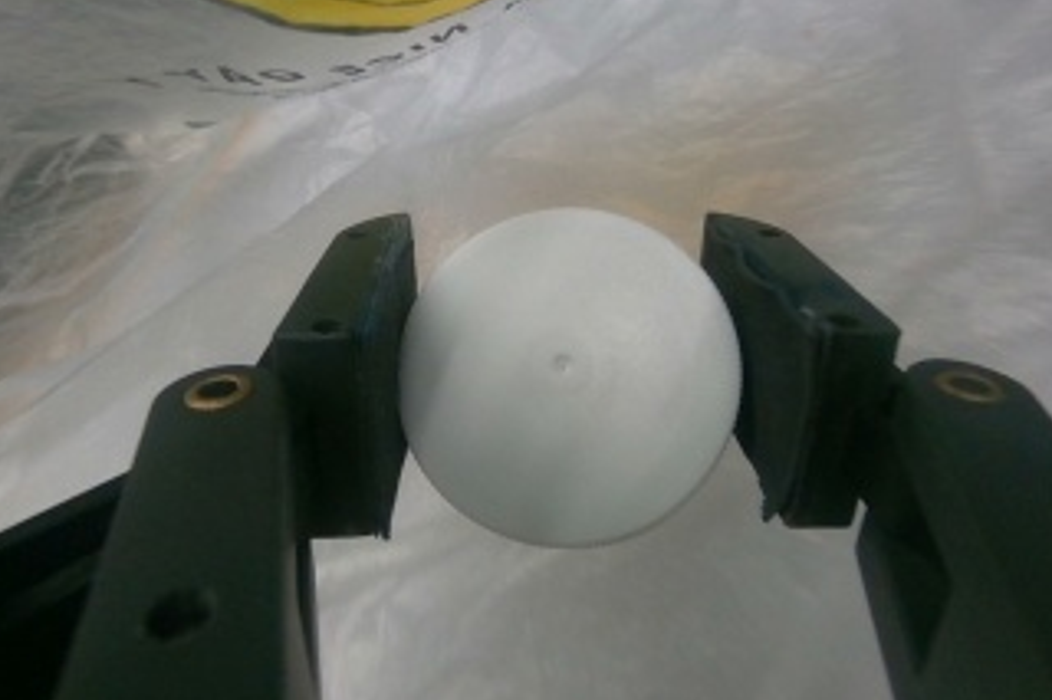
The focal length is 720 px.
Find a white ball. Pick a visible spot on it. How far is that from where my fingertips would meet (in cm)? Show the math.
Where the fingertips would meet: at (551, 289), depth ≈ 10.8 cm
White ball: at (570, 373), depth ≈ 9.1 cm
Forward = object depth − fingertip depth = 9.1 − 10.8 = -1.7 cm
Right of the fingertips ≈ 0.2 cm
Down from the fingertips ≈ 1.1 cm
Straight-line distance = √(forward² + right² + down²) = √((-1.7)² + 0.2² + 1.1²) = 2.0 cm
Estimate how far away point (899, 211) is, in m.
0.183
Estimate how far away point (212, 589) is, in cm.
5.2
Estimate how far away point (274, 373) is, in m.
0.081
